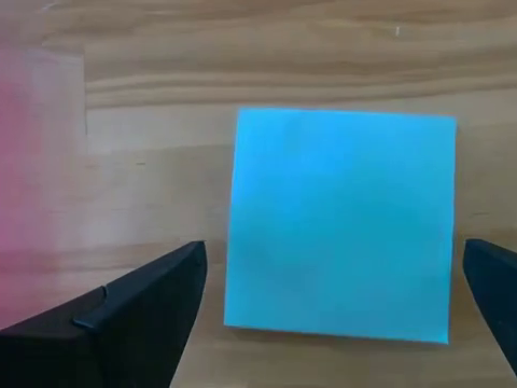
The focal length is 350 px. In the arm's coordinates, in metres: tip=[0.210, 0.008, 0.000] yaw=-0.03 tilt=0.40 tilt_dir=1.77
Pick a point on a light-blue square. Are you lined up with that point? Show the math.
Light-blue square: at (341, 220)
Spot straight below the gripper: (338, 251)
Error right in the picture ≈ 0.002 m
Error up in the picture ≈ 0.010 m
Picture right, in the arm's axes = (cos(yaw), sin(yaw)) = (cos(-0.03), sin(-0.03)) = (1.000, -0.030)
Picture up, in the arm's axes = (-sin(yaw), cos(yaw)) = (0.030, 1.000)
Move = error right · picture right + error up · picture up = 0.002 · (1.000, -0.030) + 0.010 · (0.030, 1.000) = (0.002, 0.010) m
New position = tip + move = (0.210, 0.008) + (0.002, 0.010) = (0.212, 0.018) m
Length of the move = √(0.002² + 0.010²) = 0.010 m
Lined up (within 0.02 m)? 0.010 < 0.02, so yes
